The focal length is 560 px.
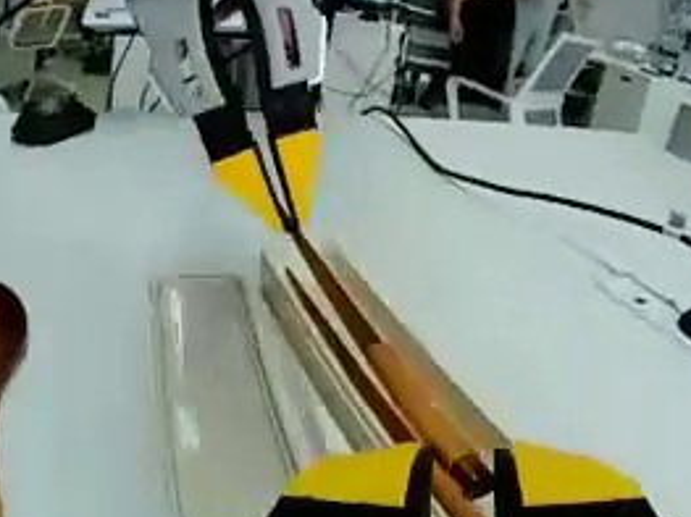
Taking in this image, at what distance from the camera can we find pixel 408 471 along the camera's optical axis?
0.10 metres

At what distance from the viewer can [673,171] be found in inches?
31.11

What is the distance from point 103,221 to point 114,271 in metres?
0.07

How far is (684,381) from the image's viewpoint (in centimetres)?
29.8

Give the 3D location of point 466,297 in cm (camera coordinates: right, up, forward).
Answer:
(8.1, -2.7, 36.9)

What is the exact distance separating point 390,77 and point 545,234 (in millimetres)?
1693

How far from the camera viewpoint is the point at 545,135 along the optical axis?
0.84 metres

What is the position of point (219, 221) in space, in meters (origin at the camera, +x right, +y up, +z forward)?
(-0.097, 0.026, 0.416)

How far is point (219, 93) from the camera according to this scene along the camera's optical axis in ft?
0.75

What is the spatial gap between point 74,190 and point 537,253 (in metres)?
0.39

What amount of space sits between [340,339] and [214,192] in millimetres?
230

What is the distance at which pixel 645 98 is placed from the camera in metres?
2.78

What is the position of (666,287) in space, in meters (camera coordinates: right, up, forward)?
(0.266, -0.030, 0.411)

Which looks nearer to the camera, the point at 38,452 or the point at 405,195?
the point at 38,452

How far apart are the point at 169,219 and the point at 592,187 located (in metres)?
0.50

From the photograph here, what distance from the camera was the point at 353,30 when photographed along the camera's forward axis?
6.142ft

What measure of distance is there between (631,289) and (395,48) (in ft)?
5.78

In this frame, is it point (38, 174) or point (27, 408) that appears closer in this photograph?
point (27, 408)

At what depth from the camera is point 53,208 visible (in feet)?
1.27

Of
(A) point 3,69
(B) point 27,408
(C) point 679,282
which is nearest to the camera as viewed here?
(B) point 27,408

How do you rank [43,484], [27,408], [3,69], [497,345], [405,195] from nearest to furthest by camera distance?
1. [43,484]
2. [27,408]
3. [497,345]
4. [405,195]
5. [3,69]

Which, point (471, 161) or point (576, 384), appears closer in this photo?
point (576, 384)

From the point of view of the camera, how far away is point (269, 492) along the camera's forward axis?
21.1 centimetres
